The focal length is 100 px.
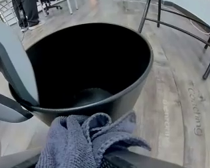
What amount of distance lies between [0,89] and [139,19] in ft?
4.59

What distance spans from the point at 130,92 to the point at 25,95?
0.339ft

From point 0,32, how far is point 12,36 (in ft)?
0.04

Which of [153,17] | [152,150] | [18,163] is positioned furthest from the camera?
[153,17]

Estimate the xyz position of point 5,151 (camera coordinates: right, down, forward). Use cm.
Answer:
(-36.2, 26.1, 20.6)

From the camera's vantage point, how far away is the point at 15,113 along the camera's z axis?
0.06 m

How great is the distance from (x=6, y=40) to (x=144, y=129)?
38.0 cm

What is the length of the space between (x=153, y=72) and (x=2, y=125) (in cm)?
74.3

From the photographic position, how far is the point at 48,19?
1496 mm

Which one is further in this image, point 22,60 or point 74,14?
point 74,14

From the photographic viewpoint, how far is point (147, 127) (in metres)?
0.32

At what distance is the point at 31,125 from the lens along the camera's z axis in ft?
0.96

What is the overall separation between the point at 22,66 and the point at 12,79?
15 mm

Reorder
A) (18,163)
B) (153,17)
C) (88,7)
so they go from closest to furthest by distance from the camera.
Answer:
(18,163), (153,17), (88,7)

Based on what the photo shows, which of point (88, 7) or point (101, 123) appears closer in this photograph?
point (101, 123)

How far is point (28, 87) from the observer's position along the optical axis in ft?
0.24

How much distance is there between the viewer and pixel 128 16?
1.10 m

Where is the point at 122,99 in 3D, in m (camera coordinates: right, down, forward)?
(0.018, 0.015, 0.106)

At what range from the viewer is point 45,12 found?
5.942ft

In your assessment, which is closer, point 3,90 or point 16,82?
point 16,82

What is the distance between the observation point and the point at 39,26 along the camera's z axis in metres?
1.28

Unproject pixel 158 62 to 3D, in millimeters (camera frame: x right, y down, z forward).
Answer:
(284, -116, 534)

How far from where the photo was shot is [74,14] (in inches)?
56.34
